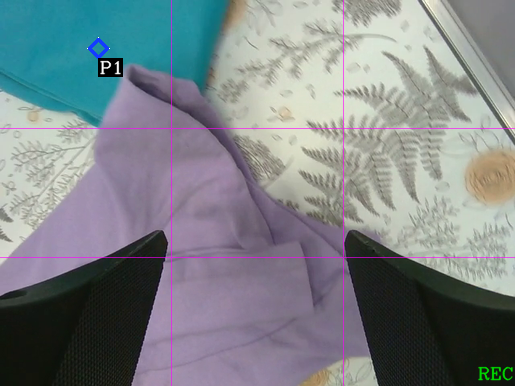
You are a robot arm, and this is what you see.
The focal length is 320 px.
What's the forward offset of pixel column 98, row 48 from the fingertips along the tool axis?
146 mm
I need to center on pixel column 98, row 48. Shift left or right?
left
